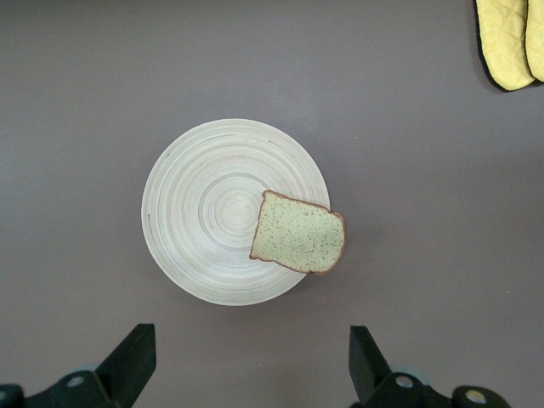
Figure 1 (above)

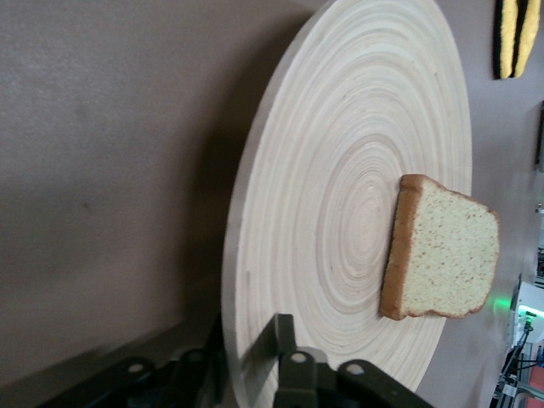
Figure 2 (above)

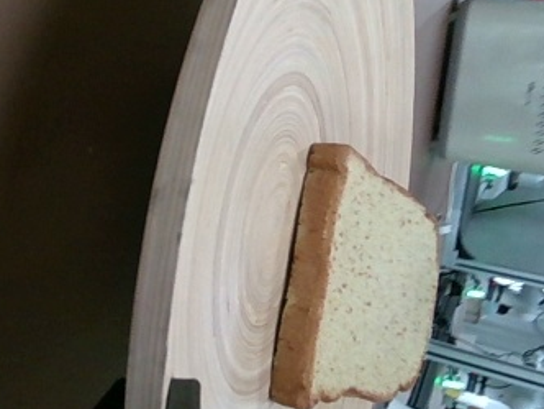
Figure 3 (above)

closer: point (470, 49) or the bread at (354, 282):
the bread at (354, 282)
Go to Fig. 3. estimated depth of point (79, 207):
18.8 centimeters
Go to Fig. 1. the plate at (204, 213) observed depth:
54.8 centimeters
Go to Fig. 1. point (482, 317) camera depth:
57.4 centimeters
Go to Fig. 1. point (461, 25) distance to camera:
51.9 centimeters
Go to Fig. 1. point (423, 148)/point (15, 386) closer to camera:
point (15, 386)
